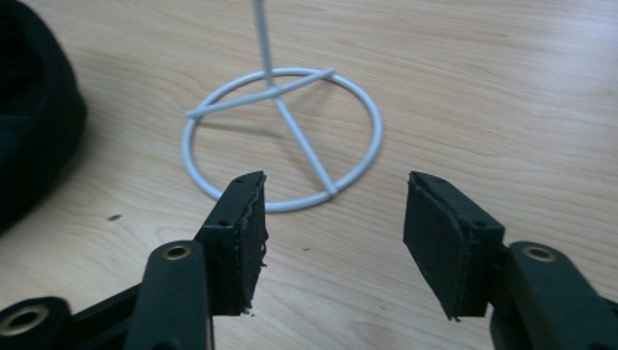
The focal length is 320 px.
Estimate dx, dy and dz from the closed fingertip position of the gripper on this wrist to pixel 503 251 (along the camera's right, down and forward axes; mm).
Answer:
(35, 9, -42)

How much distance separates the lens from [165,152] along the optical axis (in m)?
0.212

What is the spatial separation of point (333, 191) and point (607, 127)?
0.594 feet

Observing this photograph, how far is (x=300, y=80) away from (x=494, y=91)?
0.140 m

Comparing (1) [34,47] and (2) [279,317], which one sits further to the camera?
(1) [34,47]

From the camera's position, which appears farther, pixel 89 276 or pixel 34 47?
pixel 34 47

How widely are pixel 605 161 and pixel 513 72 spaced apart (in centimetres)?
9.2

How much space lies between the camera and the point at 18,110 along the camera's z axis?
24.1 centimetres

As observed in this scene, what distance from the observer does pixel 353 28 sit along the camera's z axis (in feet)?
0.973

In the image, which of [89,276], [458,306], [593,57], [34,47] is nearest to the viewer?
[458,306]

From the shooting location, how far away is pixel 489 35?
0.274 meters

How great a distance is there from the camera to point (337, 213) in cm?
17.3

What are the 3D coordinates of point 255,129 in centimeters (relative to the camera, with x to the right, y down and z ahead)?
(-3.6, -3.2, 22.0)

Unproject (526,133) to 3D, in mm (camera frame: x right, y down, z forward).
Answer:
(140, -27, 200)

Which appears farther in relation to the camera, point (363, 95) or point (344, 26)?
point (344, 26)

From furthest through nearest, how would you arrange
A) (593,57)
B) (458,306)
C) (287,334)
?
(593,57)
(287,334)
(458,306)

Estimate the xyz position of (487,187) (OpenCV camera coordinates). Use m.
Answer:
(0.101, 0.006, 0.177)

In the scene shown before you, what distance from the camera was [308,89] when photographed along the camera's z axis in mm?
242

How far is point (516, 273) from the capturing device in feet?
0.206

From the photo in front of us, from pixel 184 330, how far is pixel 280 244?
11.7 centimetres

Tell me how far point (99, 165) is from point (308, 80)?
154mm

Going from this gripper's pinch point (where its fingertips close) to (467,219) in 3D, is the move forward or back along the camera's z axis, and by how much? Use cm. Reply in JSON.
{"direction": "back", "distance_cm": 3.9}

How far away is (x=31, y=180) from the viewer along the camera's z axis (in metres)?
0.182

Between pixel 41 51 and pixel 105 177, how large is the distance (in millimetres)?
92

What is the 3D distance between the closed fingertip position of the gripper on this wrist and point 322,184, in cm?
7.4

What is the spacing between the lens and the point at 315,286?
15.0cm

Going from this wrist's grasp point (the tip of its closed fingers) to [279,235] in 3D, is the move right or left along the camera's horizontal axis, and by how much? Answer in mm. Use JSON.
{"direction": "left", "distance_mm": 24}
